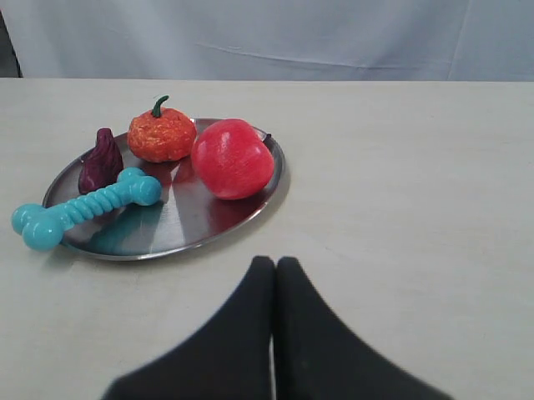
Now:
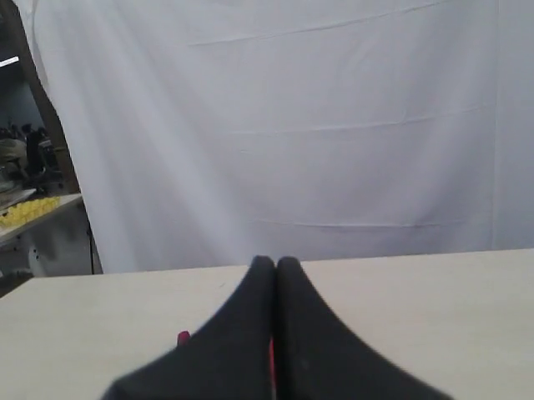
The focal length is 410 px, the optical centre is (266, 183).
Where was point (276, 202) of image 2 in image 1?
[226, 23]
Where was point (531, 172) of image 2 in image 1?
[503, 17]
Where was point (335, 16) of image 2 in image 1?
out of view
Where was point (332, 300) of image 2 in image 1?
[274, 116]
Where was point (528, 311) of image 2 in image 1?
[474, 135]
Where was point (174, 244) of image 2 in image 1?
[106, 62]
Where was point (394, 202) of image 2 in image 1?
[354, 38]
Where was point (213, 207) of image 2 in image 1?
[152, 20]
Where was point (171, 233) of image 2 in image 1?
[102, 48]
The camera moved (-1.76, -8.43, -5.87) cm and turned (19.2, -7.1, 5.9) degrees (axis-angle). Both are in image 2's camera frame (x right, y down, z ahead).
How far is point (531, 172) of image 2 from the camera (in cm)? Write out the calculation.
In image 1: (503, 17)
Lens distortion: small
Corrected for the turn = (503, 17) rotated by (-19.2, 7.1, -5.9) degrees = (540, 131)
Parallax in y = 131 − 172 = -41 px
Pixels from centre = 131 − 183 = -52 px
Depth = (focal length × move down − pixels from centre × move ahead) ÷ parallax = (410 × (-8.43) − (-52) × (-5.87)) ÷ (-41) = (-3456.3 − 305.24) ÷ (-41) = -3761.54 ÷ (-41) = 91.7 cm
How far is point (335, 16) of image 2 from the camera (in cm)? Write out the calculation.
In image 1: out of view, so can't triangulate
Depth by eye ≈ 96.2 cm
